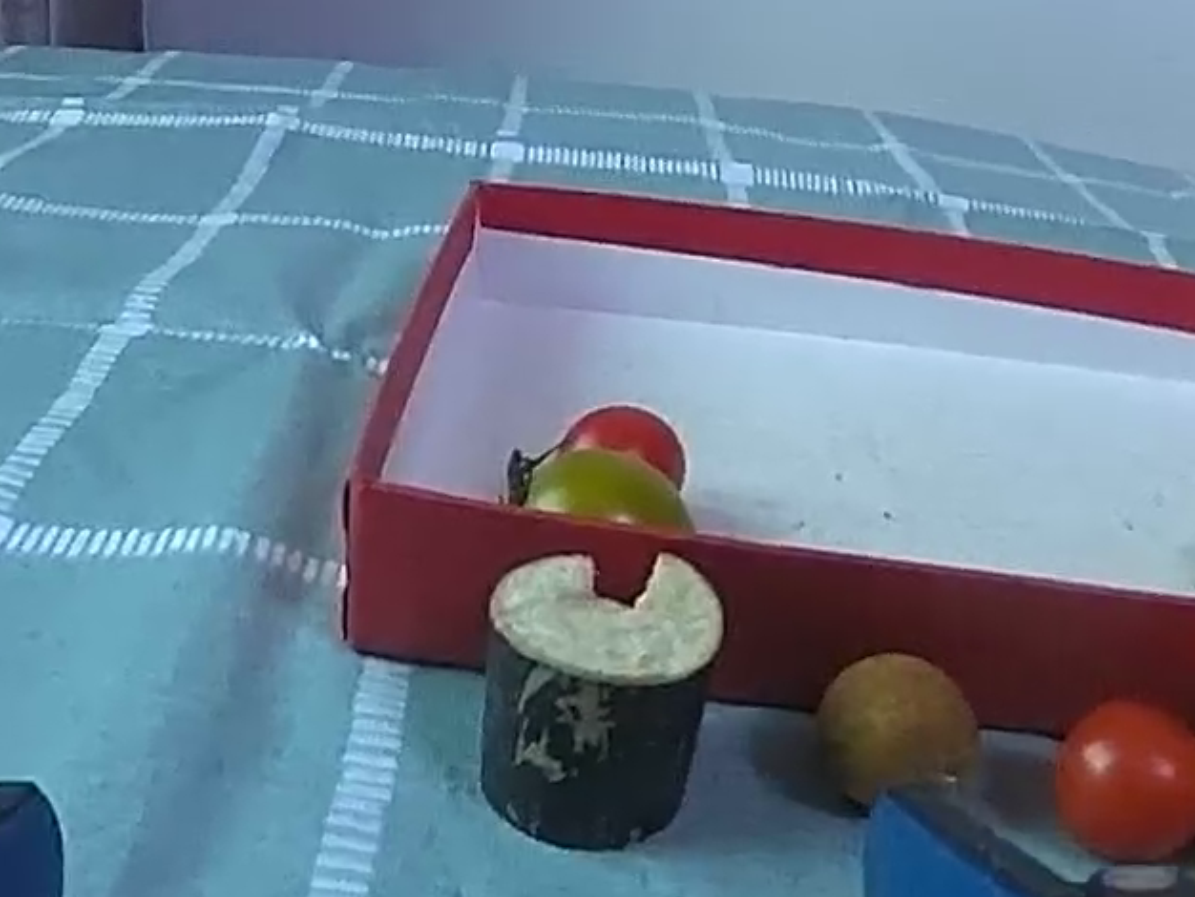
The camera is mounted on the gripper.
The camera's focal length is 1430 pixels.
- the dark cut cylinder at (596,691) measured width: 32 millimetres
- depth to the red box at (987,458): 335 millimetres
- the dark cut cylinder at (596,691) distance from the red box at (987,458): 179 millimetres
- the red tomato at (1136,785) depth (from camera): 205 millimetres
